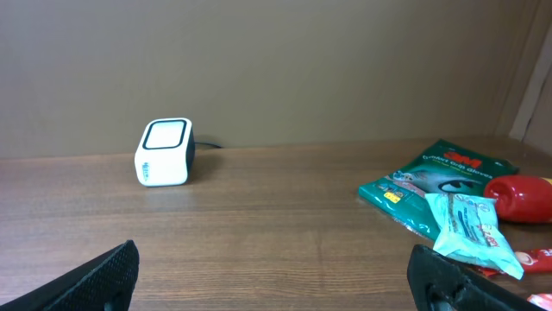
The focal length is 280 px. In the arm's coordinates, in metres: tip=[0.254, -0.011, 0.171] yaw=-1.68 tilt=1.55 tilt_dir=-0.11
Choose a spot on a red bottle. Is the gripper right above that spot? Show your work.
Red bottle: at (522, 193)
Spot straight below the gripper: below the picture
Error right in the picture ≈ 0.304 m
Error up in the picture ≈ 0.224 m
Picture right, in the arm's axes = (cos(yaw), sin(yaw)) = (cos(-1.68), sin(-1.68)) = (-0.109, -0.994)
Picture up, in the arm's axes = (-sin(yaw), cos(yaw)) = (0.994, -0.109)
Move = error right × picture right + error up × picture up = 0.304 × (-0.109, -0.994) + 0.224 × (0.994, -0.109) = (0.190, -0.327) m
Goal = tip + move = (0.254, -0.011) + (0.190, -0.327) = (0.444, -0.338) m
Length of the move = √(0.190² + (-0.327)²) = 0.378 m
Lined up (within 0.02 m)? 0.378 ≥ 0.02, so no
